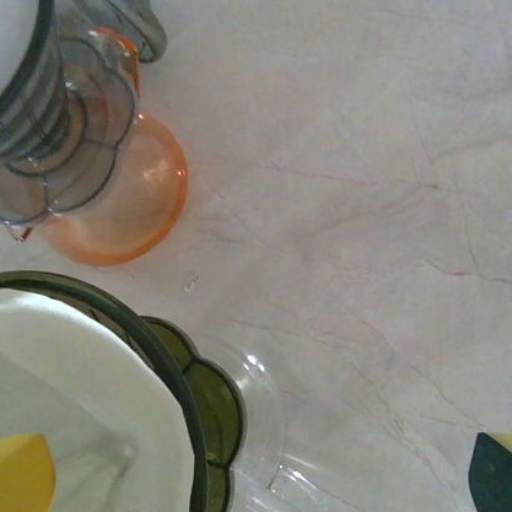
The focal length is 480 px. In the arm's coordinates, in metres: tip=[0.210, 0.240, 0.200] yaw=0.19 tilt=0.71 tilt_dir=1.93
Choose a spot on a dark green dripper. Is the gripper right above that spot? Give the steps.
Dark green dripper: at (215, 410)
Going straight down, the gripper lands at: (308, 415)
Gap right in the picture ≈ -0.030 m
Gap up in the picture ≈ 0.006 m
Picture right, in the arm's axes = (cos(yaw), sin(yaw)) = (cos(0.19), sin(0.19)) = (0.982, 0.189)
Picture up, in the arm's axes = (-sin(yaw), cos(yaw)) = (-0.189, 0.982)
Move = gap right × picture right + gap up × picture up = -0.030 × (0.982, 0.189) + 0.006 × (-0.189, 0.982) = (-0.031, 0.000) m
Goal = tip + move = (0.210, 0.240) + (-0.031, 0.000) = (0.179, 0.240) m
Distance to move = √((-0.031)² + 0.000²) = 0.031 m
Lined up (within 0.02 m)? 0.031 ≥ 0.02, so no
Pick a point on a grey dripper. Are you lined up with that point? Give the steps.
Grey dripper: at (39, 152)
Going straight down, the gripper lands at: (308, 415)
Gap right in the picture ≈ -0.108 m
Gap up in the picture ≈ 0.116 m
Picture right, in the arm's axes = (cos(yaw), sin(yaw)) = (cos(0.19), sin(0.19)) = (0.982, 0.189)
Picture up, in the arm's axes = (-sin(yaw), cos(yaw)) = (-0.189, 0.982)
Move = gap right × picture right + gap up × picture up = -0.108 × (0.982, 0.189) + 0.116 × (-0.189, 0.982) = (-0.128, 0.093) m
Goal = tip + move = (0.210, 0.240) + (-0.128, 0.093) = (0.082, 0.333) m
Distance to move = √((-0.128)² + 0.093²) = 0.158 m
Lined up (within 0.02 m)? 0.158 ≥ 0.02, so no
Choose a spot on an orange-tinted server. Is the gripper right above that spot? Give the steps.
Orange-tinted server: at (131, 195)
Going straight down, the gripper lands at: (308, 415)
Gap right in the picture ≈ -0.109 m
Gap up in the picture ≈ 0.137 m
Picture right, in the arm's axes = (cos(yaw), sin(yaw)) = (cos(0.19), sin(0.19)) = (0.982, 0.189)
Picture up, in the arm's axes = (-sin(yaw), cos(yaw)) = (-0.189, 0.982)
Move = gap right × picture right + gap up × picture up = -0.109 × (0.982, 0.189) + 0.137 × (-0.189, 0.982) = (-0.133, 0.114) m
Goal = tip + move = (0.210, 0.240) + (-0.133, 0.114) = (0.077, 0.354) m
Distance to move = √((-0.133)² + 0.114²) = 0.175 m
Lined up (within 0.02 m)? 0.175 ≥ 0.02, so no
